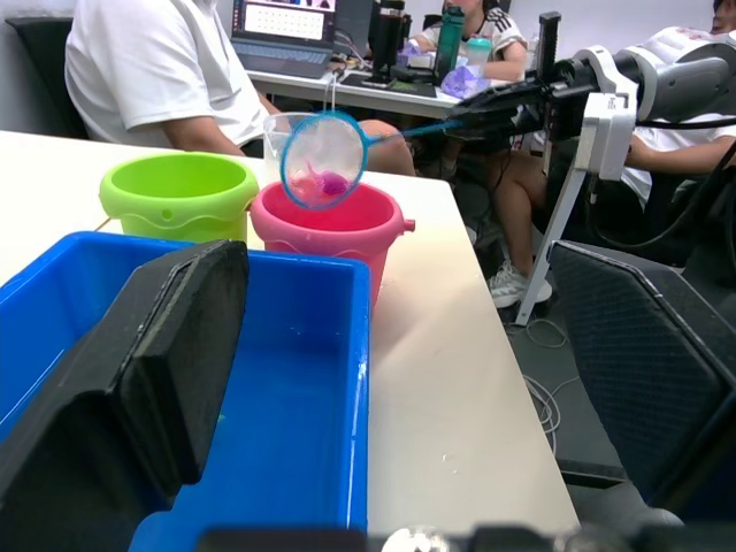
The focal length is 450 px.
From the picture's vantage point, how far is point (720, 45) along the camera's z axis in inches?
13.25

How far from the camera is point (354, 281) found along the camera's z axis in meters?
0.27

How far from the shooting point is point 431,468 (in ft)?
0.84

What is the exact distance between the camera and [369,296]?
26.0cm

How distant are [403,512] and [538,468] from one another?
0.09 meters

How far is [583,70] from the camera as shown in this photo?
0.31m

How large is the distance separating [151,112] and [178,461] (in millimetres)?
849

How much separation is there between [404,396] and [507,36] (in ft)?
5.24

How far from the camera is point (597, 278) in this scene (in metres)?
0.08

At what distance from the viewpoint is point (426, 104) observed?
113.8 cm

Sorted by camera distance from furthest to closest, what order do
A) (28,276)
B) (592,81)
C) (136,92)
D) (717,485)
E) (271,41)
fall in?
(271,41) > (136,92) > (592,81) > (28,276) > (717,485)

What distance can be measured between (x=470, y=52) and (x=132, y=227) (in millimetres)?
1409

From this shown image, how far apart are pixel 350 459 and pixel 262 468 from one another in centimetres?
8.2

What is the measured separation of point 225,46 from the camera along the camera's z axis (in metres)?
0.97

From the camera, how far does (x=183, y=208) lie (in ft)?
1.00

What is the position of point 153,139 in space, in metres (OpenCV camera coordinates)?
(-0.393, -0.253, 0.828)

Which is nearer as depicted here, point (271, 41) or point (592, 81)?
point (592, 81)

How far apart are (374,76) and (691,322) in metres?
1.36

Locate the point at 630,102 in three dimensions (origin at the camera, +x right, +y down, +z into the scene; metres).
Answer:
(0.162, -0.106, 0.270)

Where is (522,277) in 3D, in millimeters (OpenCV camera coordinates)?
(531, 6, 1518)

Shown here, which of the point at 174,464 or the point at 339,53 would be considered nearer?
the point at 174,464

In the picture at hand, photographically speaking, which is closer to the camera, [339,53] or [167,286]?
[167,286]

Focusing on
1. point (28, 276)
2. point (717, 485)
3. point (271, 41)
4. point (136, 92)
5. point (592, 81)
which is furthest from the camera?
point (271, 41)
